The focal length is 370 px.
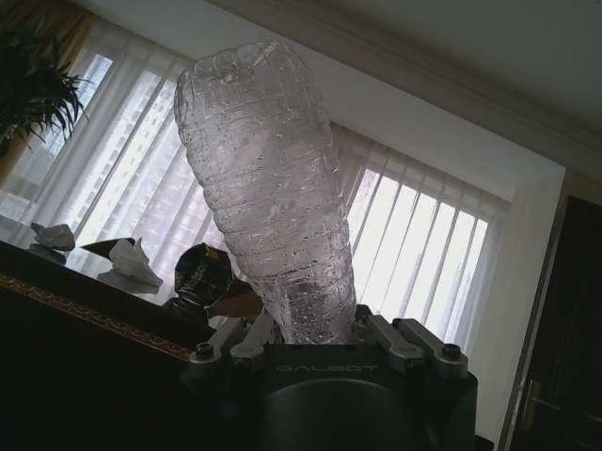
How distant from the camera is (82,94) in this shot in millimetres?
2717

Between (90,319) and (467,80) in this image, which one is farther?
(467,80)

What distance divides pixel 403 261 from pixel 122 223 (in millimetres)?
2100

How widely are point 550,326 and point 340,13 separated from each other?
201.6 centimetres

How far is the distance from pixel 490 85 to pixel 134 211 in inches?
96.53

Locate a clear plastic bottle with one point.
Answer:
[264,188]

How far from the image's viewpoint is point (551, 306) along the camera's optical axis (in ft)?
6.077

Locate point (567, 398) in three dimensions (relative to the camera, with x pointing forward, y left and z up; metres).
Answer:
(1.738, -1.287, -0.816)

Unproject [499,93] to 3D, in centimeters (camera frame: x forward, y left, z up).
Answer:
(214.2, -118.3, 79.1)

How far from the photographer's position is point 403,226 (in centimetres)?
291.3

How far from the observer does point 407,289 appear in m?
2.813

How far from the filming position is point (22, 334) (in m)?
0.379

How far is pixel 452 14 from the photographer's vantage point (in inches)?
71.53

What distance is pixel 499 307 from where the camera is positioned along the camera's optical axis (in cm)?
220.7

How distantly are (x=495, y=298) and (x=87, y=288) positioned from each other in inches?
95.59

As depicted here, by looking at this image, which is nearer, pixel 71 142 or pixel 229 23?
pixel 229 23

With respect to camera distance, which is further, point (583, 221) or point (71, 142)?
point (71, 142)

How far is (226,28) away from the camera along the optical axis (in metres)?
2.202
